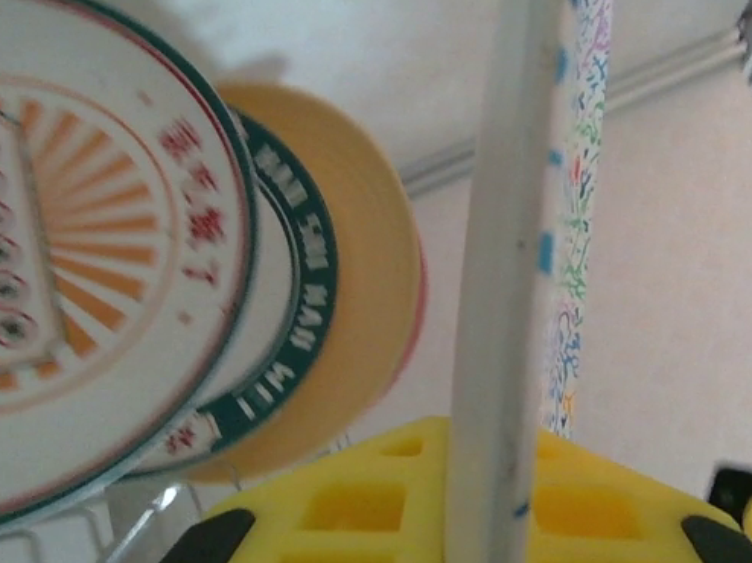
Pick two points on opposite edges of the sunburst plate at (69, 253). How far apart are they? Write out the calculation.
Actual size ≈ 15.5 cm
Opposite edges: (117, 14), (117, 478)
Size in the image = 478 - 14 = 464 px
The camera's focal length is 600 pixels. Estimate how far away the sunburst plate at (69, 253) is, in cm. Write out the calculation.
Distance from the camera = focal length · actual size / size in the image = 600 · 15.5 / 464 = 20.0 cm
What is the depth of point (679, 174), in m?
0.752
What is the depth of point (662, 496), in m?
0.067
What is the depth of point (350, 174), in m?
0.296
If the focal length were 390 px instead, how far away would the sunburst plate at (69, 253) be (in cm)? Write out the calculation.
Distance from the camera = focal length · actual size / size in the image = 390 · 15.5 / 464 = 13.0 cm
